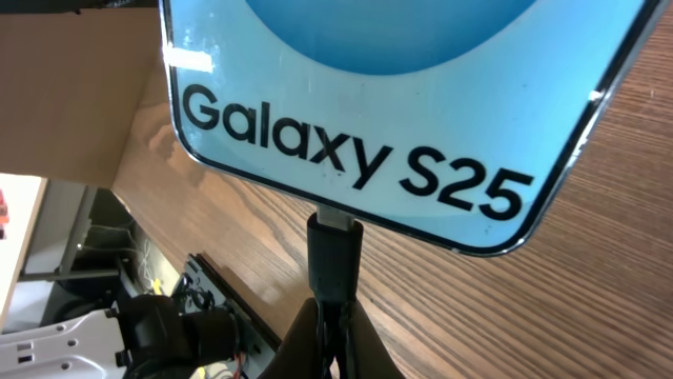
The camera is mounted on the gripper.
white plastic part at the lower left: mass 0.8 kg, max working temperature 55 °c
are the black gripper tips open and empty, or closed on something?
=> they're closed around a small black connector.
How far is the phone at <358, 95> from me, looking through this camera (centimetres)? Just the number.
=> 5.5
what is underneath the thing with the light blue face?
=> a brown wood-grain surface is underneath it.
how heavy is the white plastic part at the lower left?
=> the white plastic part has a mass of 0.8 kg.
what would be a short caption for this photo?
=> plugging in a galaxy s25
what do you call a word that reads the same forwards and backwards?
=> a palindrome
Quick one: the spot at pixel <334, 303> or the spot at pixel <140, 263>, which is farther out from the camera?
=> spot at pixel <140, 263>
